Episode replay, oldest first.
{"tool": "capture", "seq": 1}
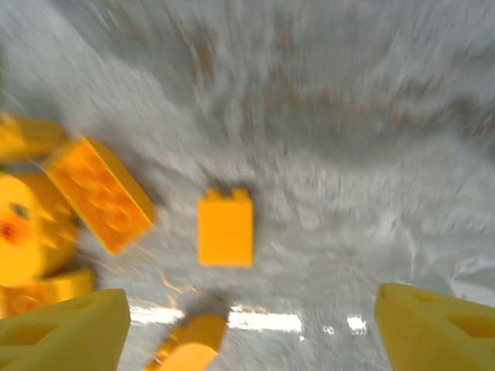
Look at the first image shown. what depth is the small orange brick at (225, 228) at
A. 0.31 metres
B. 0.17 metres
B
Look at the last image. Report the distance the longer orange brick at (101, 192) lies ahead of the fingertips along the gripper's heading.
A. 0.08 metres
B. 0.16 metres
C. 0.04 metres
A
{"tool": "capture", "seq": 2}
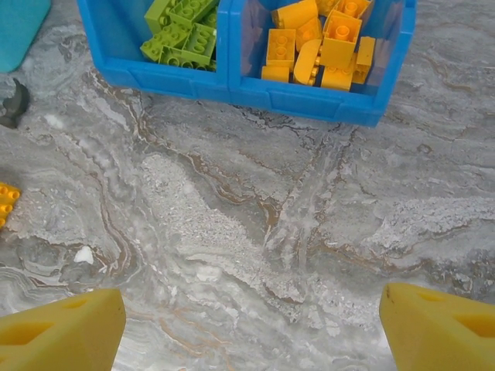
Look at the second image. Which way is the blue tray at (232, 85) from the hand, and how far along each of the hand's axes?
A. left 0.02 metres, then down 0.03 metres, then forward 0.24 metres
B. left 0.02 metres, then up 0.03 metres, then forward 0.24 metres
B
